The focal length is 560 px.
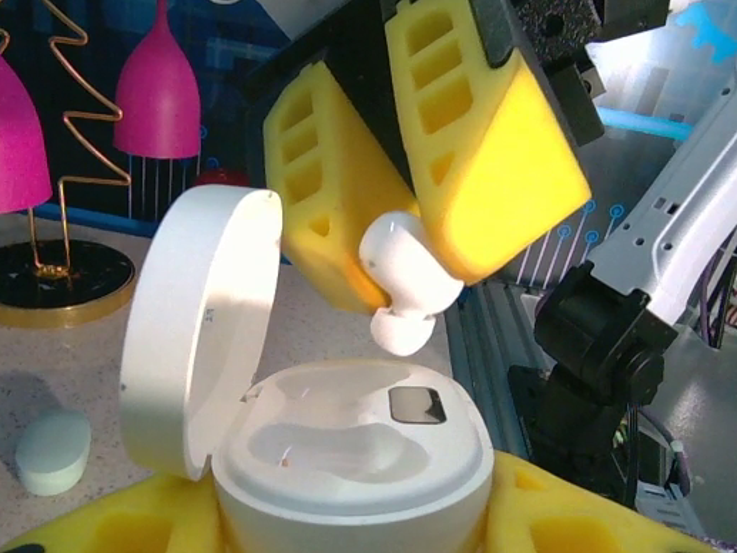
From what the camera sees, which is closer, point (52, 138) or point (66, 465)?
point (66, 465)

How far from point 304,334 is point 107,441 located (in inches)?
8.63

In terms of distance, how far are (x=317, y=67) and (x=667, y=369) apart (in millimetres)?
627

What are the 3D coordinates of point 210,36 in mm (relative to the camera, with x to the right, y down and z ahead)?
(-187, -283, 650)

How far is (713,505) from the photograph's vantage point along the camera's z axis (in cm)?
44.5

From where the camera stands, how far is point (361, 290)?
10.3cm

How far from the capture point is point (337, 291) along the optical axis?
112 millimetres

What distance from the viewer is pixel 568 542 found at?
0.07 m

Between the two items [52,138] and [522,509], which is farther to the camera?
[52,138]

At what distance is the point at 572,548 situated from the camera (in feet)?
0.22

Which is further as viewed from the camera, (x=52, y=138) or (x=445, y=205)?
(x=52, y=138)

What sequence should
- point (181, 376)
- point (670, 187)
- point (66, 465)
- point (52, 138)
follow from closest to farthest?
point (181, 376) → point (66, 465) → point (670, 187) → point (52, 138)

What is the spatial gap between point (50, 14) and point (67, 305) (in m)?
0.39

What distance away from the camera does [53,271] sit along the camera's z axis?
0.53 m

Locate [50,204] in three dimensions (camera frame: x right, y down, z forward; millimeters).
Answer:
(-430, -97, 731)

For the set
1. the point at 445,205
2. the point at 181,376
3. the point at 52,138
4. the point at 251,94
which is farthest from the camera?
the point at 52,138

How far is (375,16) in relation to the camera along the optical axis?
14.5 centimetres

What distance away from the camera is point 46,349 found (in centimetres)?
46.0

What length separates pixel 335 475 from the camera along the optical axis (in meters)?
0.07

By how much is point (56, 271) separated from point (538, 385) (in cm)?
48.5

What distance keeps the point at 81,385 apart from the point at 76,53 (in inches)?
17.76

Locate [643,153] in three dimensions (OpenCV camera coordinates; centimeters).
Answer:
(33.0, -14.8, 67.9)

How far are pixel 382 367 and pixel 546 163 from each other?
0.05m
